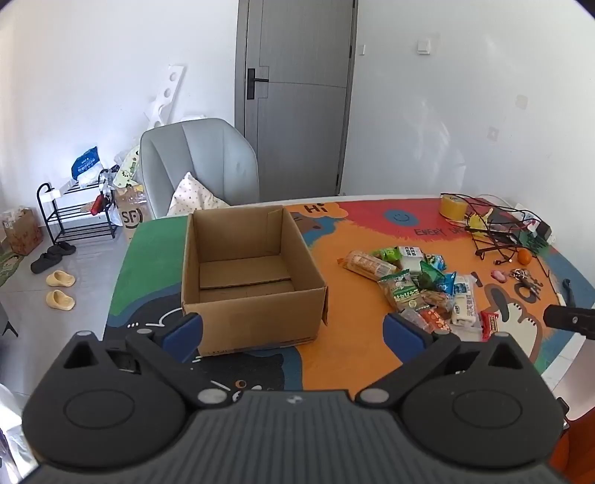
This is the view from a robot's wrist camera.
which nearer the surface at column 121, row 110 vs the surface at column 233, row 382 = The surface at column 233, row 382
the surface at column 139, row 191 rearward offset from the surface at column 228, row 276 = 1.06 meters
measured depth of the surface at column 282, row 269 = 0.44 meters
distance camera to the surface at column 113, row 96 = 1.36 meters
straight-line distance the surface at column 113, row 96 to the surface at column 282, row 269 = 1.84 meters
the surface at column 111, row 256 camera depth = 1.57 meters
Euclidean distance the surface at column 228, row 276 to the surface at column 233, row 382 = 0.18 meters
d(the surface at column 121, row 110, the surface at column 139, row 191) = 0.63 meters
